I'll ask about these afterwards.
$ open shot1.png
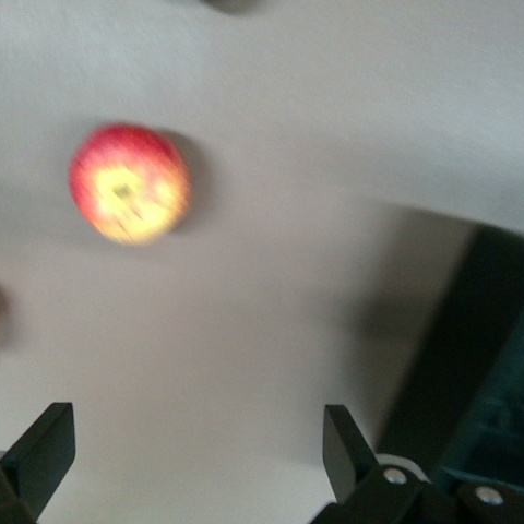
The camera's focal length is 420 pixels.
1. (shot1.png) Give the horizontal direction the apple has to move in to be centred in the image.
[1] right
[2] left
[1]
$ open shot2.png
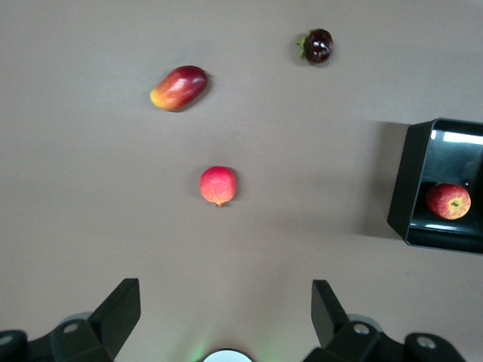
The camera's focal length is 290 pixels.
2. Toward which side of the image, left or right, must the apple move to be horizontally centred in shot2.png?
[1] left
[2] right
[1]
